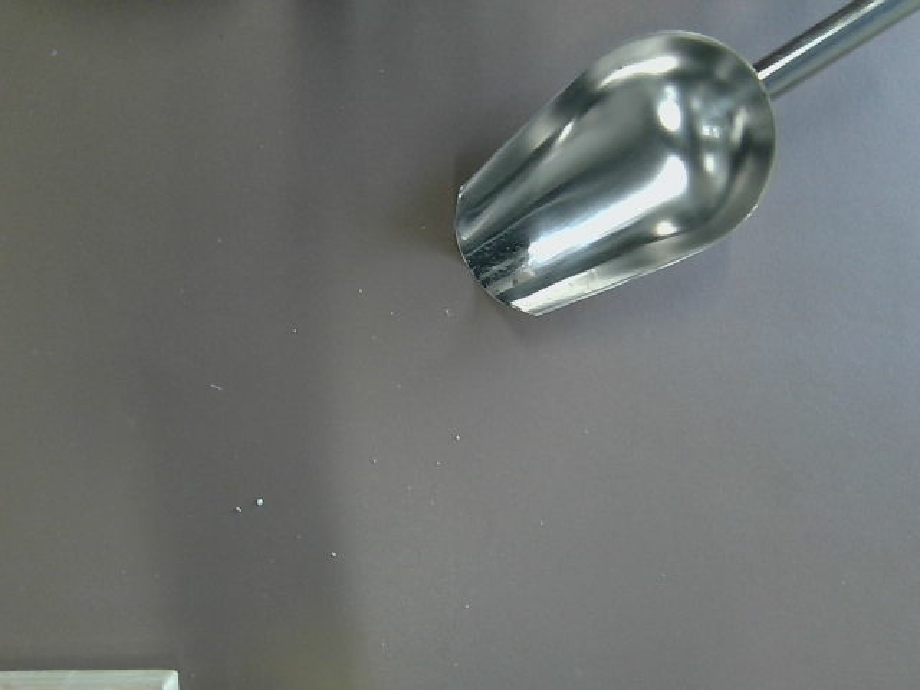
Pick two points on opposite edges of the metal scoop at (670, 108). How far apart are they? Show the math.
Actual size ~ 9.5 cm
Opposite edges: (619, 47), (754, 207)
Size in the image = sqrt((754 - 619)**2 + (207 - 47)**2) = 209 px
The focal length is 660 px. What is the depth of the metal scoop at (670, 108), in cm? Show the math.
Depth = focal length * actual size / size in the image = 660 * 9.5 / 209 = 30.0 cm
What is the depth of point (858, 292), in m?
0.343
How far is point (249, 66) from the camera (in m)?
0.319
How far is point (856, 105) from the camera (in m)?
0.338
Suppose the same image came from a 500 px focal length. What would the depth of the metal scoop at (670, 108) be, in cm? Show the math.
Depth = focal length * actual size / size in the image = 500 * 9.5 / 209 = 22.7 cm
